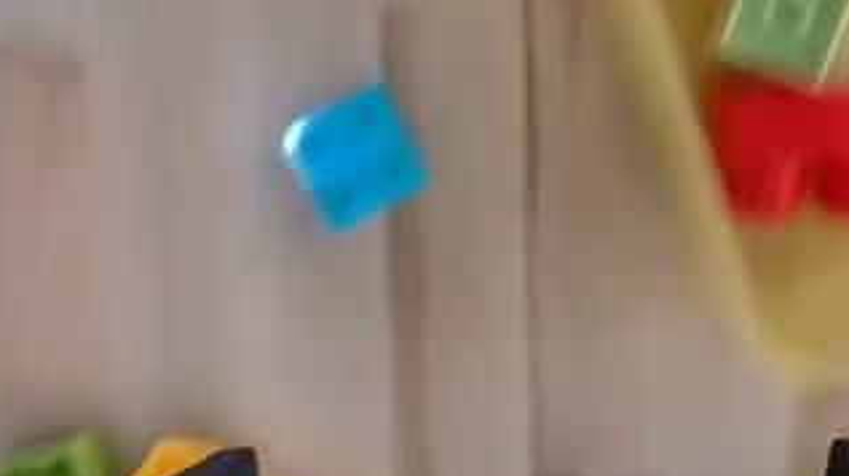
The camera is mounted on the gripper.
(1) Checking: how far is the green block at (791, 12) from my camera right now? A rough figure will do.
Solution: 25 cm.
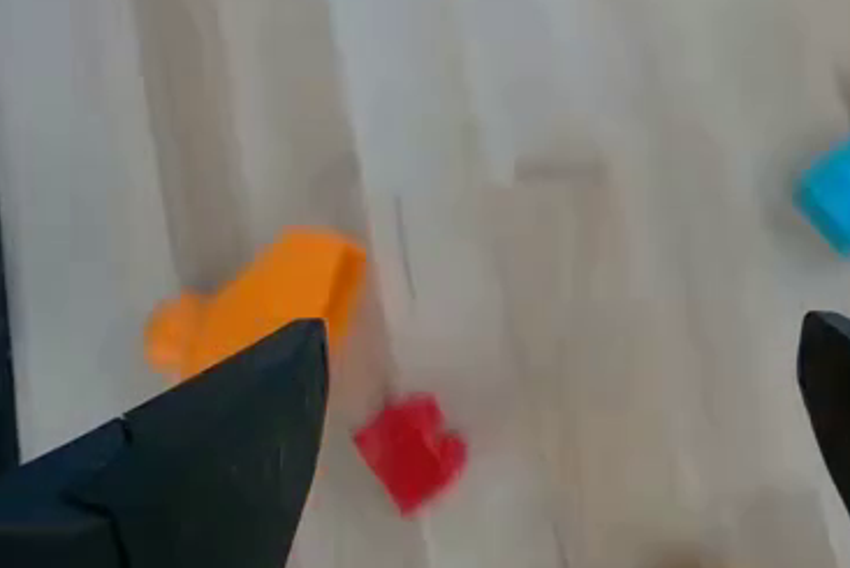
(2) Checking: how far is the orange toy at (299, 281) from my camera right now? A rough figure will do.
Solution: 24 cm.
